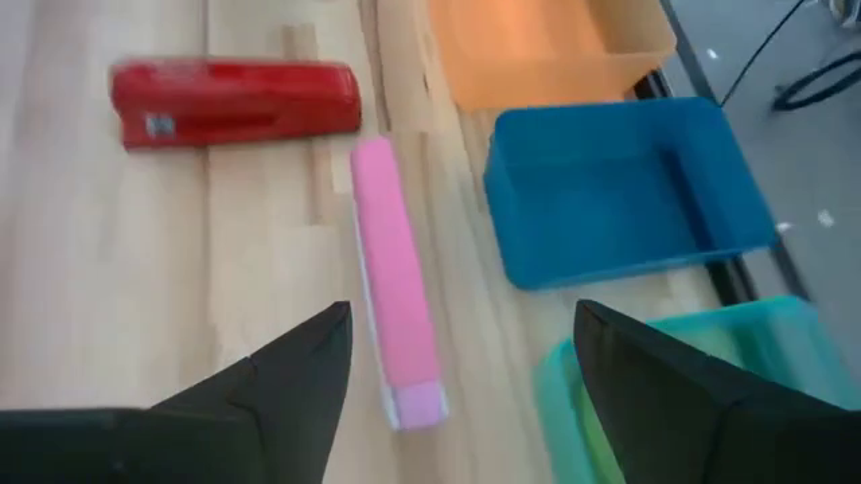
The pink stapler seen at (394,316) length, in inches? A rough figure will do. 7
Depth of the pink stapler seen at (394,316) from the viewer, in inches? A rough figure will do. 10
